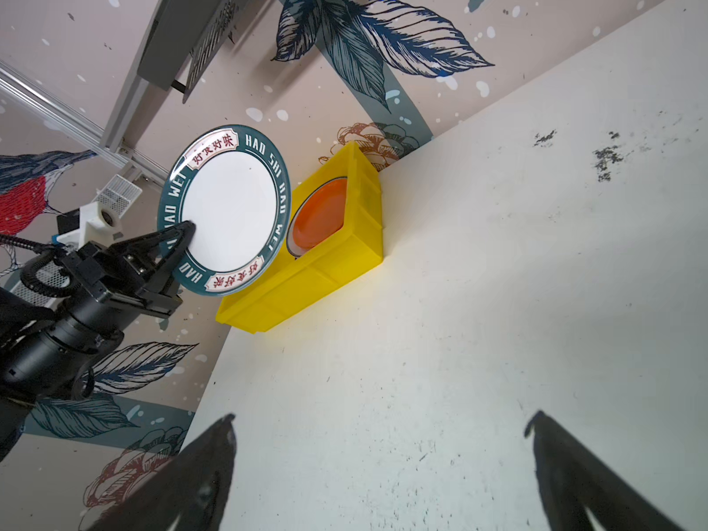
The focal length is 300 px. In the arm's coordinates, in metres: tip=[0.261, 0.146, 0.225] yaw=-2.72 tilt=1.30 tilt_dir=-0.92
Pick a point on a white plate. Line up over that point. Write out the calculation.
White plate: at (228, 211)
Where the gripper would land: (570, 500)
Offset right in the image ≈ -0.200 m
Offset up in the image ≈ 0.242 m
Image right, in the arm's axes = (cos(yaw), sin(yaw)) = (cos(-2.72), sin(-2.72)) = (-0.912, -0.409)
Image up, in the arm's axes = (-sin(yaw), cos(yaw)) = (0.409, -0.912)
Move = offset right × image right + offset up × image up = -0.200 × (-0.912, -0.409) + 0.242 × (0.409, -0.912) = (0.281, -0.139) m
Goal = tip + move = (0.261, 0.146) + (0.281, -0.139) = (0.542, 0.007) m
Distance to move = √(0.281² + (-0.139)²) = 0.313 m
Lined up before the move (within 0.02 m)? 0.313 ≥ 0.02, so no
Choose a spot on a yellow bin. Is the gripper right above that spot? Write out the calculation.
Yellow bin: at (325, 275)
Where the gripper would land: (570, 500)
Offset right in the image ≈ -0.247 m
Offset up in the image ≈ 0.298 m
Image right, in the arm's axes = (cos(yaw), sin(yaw)) = (cos(-2.72), sin(-2.72)) = (-0.912, -0.409)
Image up, in the arm's axes = (-sin(yaw), cos(yaw)) = (0.409, -0.912)
Move = offset right × image right + offset up × image up = -0.247 × (-0.912, -0.409) + 0.298 × (0.409, -0.912) = (0.347, -0.171) m
Goal = tip + move = (0.261, 0.146) + (0.347, -0.171) = (0.608, -0.025) m
Distance to move = √(0.347² + (-0.171)²) = 0.387 m
Lined up (within 0.02 m)? 0.387 ≥ 0.02, so no
